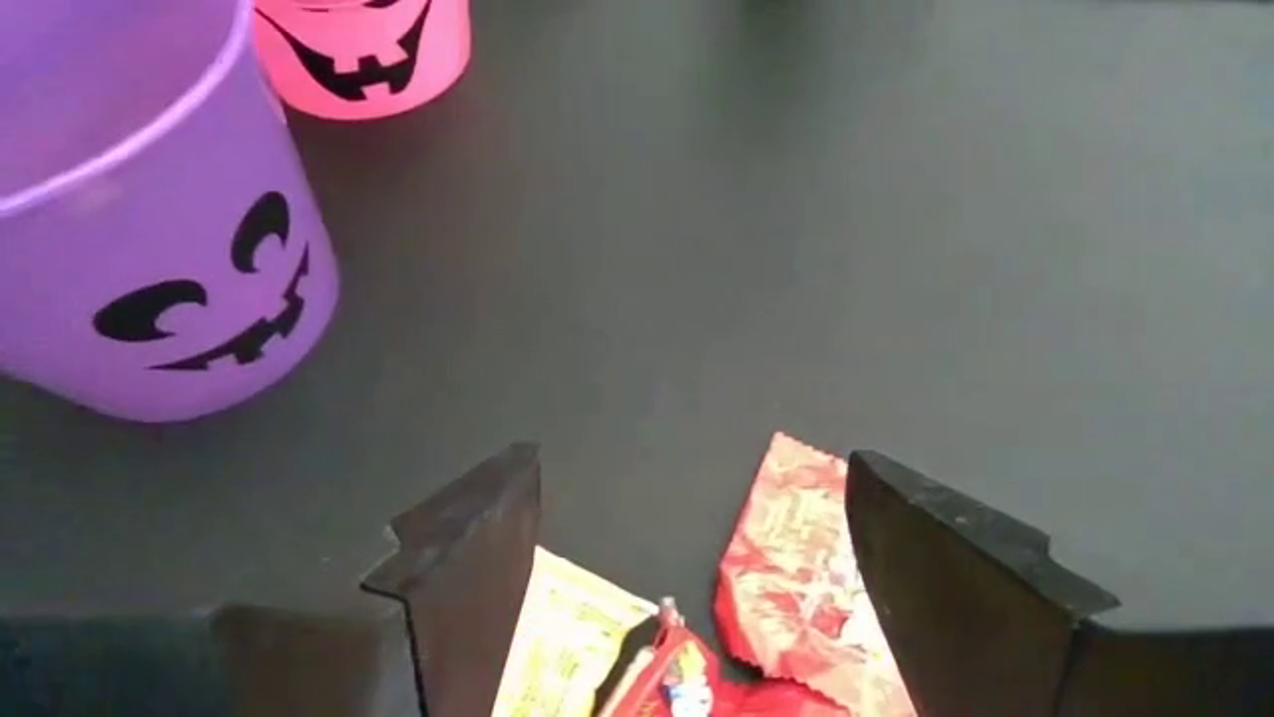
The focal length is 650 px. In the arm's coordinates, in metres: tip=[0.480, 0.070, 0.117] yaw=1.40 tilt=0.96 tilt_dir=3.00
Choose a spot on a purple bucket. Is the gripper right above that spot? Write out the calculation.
Purple bucket: at (170, 267)
Going straight down, the gripper lands at: (689, 623)
Gap right in the image ≈ -0.146 m
Gap up in the image ≈ 0.077 m
Image right, in the arm's axes = (cos(yaw), sin(yaw)) = (cos(1.40), sin(1.40)) = (0.170, 0.985)
Image up, in the arm's axes = (-sin(yaw), cos(yaw)) = (-0.985, 0.170)
Move = gap right · image right + gap up · image up = -0.146 · (0.170, 0.985) + 0.077 · (-0.985, 0.170) = (-0.101, -0.131) m
Target = tip + move = (0.480, 0.070) + (-0.101, -0.131) = (0.379, -0.061) m
Distance to move = √((-0.101)² + (-0.131)²) = 0.165 m
Lined up (within 0.02 m)? 0.165 ≥ 0.02, so no
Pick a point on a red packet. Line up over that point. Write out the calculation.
Red packet: at (799, 624)
Going straight down, the gripper lands at: (689, 623)
Gap right in the image ≈ 0.033 m
Gap up in the image ≈ -0.002 m
Image right, in the arm's axes = (cos(yaw), sin(yaw)) = (cos(1.40), sin(1.40)) = (0.170, 0.985)
Image up, in the arm's axes = (-sin(yaw), cos(yaw)) = (-0.985, 0.170)
Move = gap right · image right + gap up · image up = 0.033 · (0.170, 0.985) + (-0.002) · (-0.985, 0.170) = (0.008, 0.032) m
Target = tip + move = (0.480, 0.070) + (0.008, 0.032) = (0.488, 0.102) m
Distance to move = √(0.008² + 0.032²) = 0.033 m
Already lined up (within 0.02 m)? 0.033 ≥ 0.02, so no
